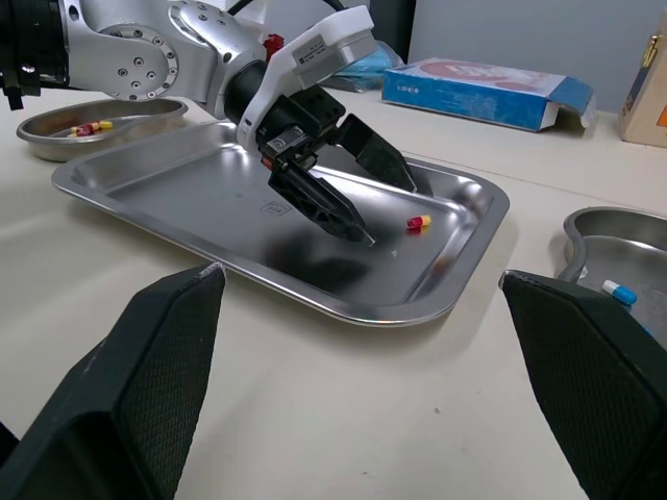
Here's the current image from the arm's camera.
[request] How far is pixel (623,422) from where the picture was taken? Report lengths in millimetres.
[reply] 62mm
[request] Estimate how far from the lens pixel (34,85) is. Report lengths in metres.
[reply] 0.24m
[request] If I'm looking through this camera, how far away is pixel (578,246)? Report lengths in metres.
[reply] 0.24m
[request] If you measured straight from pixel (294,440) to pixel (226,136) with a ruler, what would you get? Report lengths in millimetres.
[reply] 336mm
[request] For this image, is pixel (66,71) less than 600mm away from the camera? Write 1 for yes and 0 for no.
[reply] 1
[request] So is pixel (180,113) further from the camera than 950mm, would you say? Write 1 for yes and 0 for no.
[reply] 0
